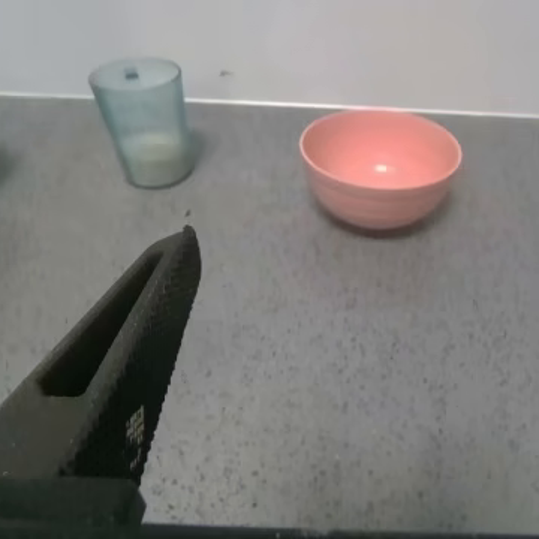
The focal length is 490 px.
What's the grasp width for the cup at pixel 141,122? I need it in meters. About 0.073 meters
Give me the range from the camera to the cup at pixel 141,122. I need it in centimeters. About 45.3 centimeters
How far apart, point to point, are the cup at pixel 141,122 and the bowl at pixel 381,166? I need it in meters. About 0.239 meters
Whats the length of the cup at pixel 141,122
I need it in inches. About 5.2 inches
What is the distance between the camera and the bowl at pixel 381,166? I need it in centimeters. About 51.4 centimeters
